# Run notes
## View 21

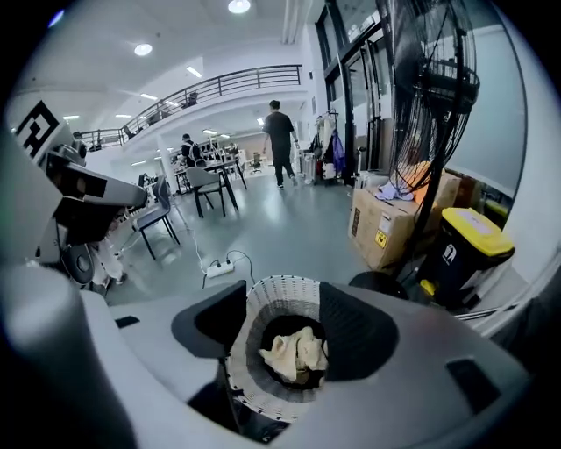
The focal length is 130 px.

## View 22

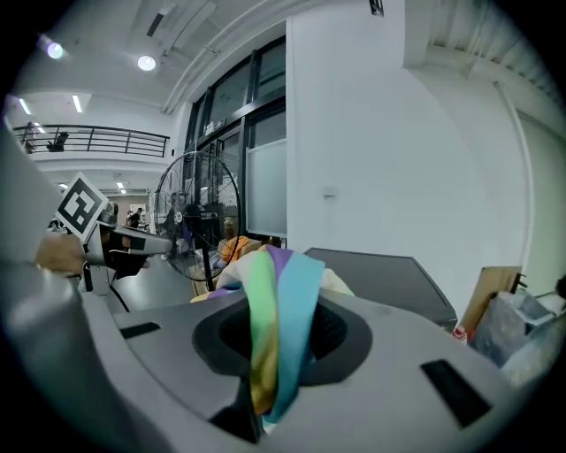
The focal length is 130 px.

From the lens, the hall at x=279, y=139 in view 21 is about 2.16 m away.
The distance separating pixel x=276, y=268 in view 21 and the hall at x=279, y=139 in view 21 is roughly 2.16 m.
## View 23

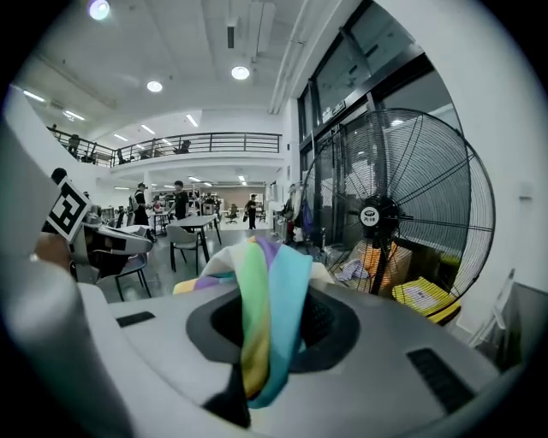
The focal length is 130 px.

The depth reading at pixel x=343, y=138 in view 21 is 2.21 m.
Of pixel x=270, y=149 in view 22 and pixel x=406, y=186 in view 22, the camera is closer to pixel x=406, y=186 in view 22.
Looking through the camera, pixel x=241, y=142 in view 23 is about 4.24 m away.
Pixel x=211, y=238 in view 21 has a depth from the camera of 1.40 m.
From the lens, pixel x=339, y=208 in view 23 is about 2.02 m away.
